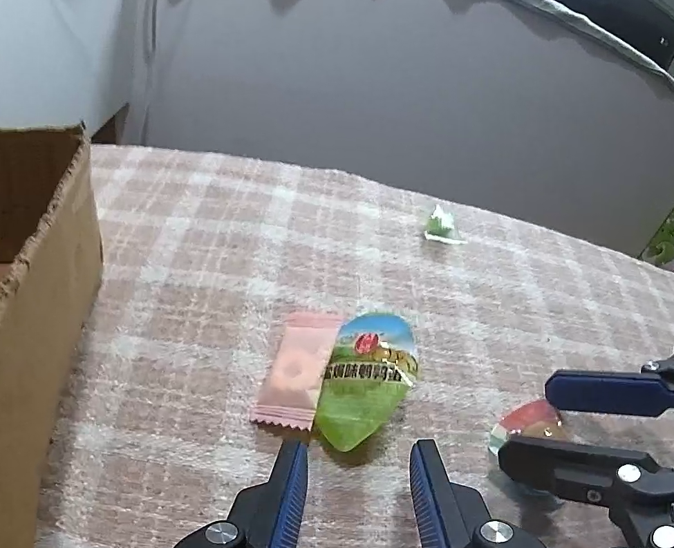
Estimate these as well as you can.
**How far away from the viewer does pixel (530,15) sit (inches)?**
From where the picture was taken, pixel (530,15) is about 20.7 in away.

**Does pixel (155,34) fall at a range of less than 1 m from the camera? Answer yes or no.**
Yes

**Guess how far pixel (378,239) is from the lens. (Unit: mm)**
The depth of pixel (378,239) is 224 mm.

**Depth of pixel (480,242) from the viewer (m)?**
The camera sees pixel (480,242) at a depth of 0.247 m.

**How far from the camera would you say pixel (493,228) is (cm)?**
The estimated depth of pixel (493,228) from the camera is 26.5 cm.

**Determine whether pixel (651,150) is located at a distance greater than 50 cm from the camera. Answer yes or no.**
Yes

